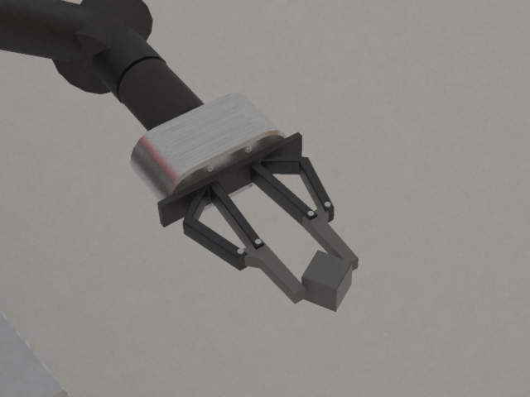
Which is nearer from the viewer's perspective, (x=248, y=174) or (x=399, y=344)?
(x=248, y=174)

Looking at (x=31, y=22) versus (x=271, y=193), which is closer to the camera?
(x=271, y=193)

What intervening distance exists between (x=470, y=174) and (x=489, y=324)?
0.346 metres

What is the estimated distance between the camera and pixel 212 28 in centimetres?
224.0

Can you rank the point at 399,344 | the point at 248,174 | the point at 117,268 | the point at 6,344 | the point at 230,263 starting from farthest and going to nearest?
1. the point at 117,268
2. the point at 399,344
3. the point at 6,344
4. the point at 248,174
5. the point at 230,263

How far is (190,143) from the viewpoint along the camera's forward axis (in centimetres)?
75.9

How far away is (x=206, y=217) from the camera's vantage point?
1860 mm

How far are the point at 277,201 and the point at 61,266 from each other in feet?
3.619

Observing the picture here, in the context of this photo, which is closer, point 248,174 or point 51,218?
point 248,174

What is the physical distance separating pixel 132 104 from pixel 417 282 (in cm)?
102.3

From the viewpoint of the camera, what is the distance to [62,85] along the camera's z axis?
6.964 feet

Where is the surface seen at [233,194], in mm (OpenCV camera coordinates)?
(-25, -3, 788)

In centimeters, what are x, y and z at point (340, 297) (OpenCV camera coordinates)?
(5.2, 6.8, 69.8)

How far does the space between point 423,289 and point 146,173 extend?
105.3cm

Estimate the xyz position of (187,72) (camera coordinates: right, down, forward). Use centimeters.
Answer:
(-16.4, -26.7, 214.1)

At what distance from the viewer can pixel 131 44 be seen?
841 mm

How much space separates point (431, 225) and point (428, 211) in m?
0.034

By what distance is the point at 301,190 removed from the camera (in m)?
1.901

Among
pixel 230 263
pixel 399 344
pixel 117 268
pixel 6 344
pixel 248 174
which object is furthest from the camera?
pixel 117 268

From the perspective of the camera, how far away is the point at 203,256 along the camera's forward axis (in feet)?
5.898

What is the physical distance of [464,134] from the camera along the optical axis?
6.534 feet

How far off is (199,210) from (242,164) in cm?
5.0

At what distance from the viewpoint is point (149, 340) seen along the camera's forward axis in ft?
5.510
